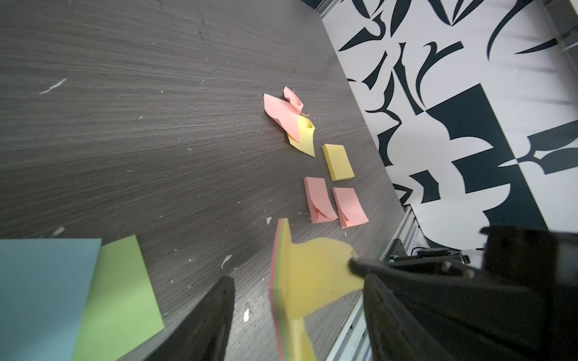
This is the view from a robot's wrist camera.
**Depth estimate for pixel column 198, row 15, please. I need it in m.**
0.310

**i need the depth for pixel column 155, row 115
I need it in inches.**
8.7

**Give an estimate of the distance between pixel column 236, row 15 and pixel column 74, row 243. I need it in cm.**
40.0

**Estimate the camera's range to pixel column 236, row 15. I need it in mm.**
376

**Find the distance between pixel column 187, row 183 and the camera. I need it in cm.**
22.1

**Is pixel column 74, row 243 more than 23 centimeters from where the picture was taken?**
no

